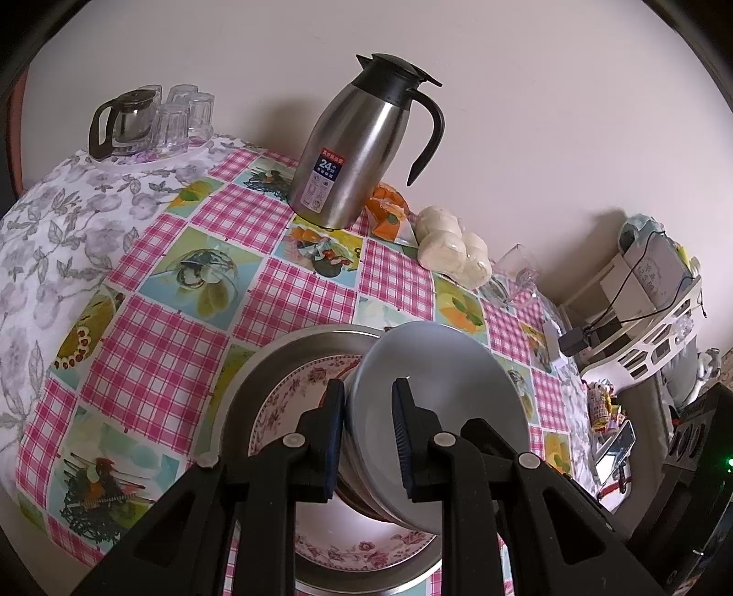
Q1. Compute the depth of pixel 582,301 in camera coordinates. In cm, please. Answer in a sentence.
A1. Along the camera's viewing axis, pixel 582,301 is 74.4 cm out.

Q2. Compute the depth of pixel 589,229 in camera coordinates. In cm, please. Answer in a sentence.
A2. Along the camera's viewing axis, pixel 589,229 is 56.7 cm out.

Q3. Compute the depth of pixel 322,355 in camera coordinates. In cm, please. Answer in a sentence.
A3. Along the camera's viewing axis, pixel 322,355 is 22.8 cm out.

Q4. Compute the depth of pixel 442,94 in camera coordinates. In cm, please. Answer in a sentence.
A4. Along the camera's viewing axis, pixel 442,94 is 39.8 cm out.

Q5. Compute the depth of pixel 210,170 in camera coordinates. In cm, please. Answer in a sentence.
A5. Along the camera's viewing axis, pixel 210,170 is 37.3 cm out.

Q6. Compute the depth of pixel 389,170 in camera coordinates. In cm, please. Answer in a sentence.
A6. Along the camera's viewing axis, pixel 389,170 is 52.9 cm out.

